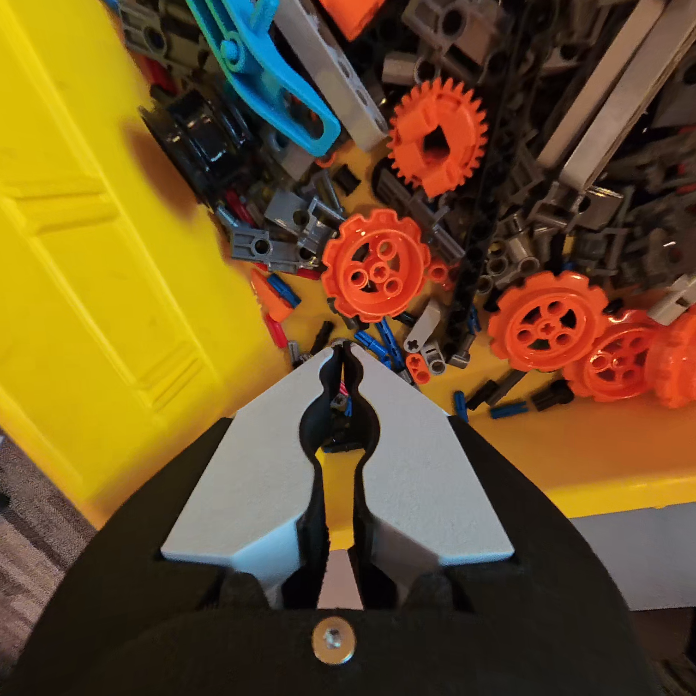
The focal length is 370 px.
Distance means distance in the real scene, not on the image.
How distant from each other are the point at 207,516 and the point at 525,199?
131mm

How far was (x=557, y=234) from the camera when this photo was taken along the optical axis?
0.136 meters

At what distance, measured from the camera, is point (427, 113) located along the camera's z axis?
0.106 m

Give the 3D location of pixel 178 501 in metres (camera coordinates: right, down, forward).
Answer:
(-0.034, 0.031, 0.071)

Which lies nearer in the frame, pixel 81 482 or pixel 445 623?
pixel 445 623

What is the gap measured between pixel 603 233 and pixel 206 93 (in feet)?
0.413

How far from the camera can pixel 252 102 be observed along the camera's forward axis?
3.95 inches

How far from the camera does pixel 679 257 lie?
0.115 metres

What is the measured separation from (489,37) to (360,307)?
7.9cm

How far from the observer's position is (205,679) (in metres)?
0.043

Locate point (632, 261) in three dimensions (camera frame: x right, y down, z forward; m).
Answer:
(0.093, -0.027, 0.126)

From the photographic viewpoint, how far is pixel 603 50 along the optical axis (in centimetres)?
10.4

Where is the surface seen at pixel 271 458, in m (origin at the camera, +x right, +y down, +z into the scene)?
(-0.017, 0.025, 0.082)

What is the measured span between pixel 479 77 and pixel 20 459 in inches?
65.54

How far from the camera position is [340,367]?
130 mm

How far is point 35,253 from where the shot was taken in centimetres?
7.9

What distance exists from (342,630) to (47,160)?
11.2cm

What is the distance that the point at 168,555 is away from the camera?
0.061m

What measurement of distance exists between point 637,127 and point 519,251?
1.70 inches
